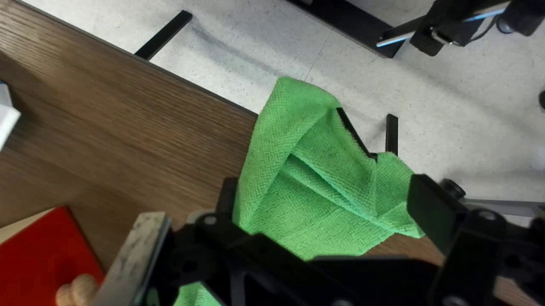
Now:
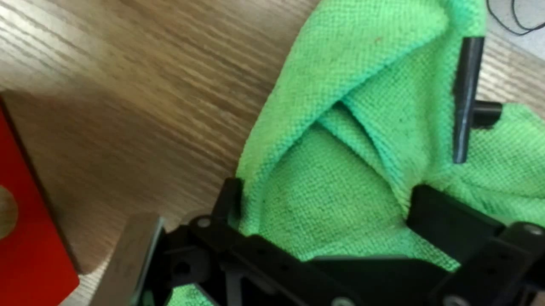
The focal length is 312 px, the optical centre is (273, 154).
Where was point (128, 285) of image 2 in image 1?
on the gripper
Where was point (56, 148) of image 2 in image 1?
[106, 236]
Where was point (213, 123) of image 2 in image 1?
hidden
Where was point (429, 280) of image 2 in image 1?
on the gripper
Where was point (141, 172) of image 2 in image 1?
hidden
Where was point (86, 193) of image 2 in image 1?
hidden
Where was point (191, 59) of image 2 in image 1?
[188, 184]
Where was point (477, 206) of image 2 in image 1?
hidden
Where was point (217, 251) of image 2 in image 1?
on the gripper
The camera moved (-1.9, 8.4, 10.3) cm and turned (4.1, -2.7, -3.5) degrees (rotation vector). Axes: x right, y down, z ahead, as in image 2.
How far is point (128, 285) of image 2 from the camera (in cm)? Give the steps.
Same point in image 1: it moves with the camera, so can't triangulate
Depth ≈ 7.8 cm
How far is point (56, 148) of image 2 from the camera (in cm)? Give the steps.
Same point in image 1: (106, 236)
Lens distortion: small
Corrected for the turn = (106, 236) rotated by (-4.1, 2.7, 3.5) degrees = (116, 248)
Shift in y = 248 − 148 = 100 px
Pixels from centre = 248 − 154 = 94 px
Depth = (focal length × move down − pixels from centre × move ahead) / shift = (312 × 8.4 − 94 × 10.3) / 100 = (2620.8 − 968.2) / 100 = 1652.6 / 100 = 16.5 cm
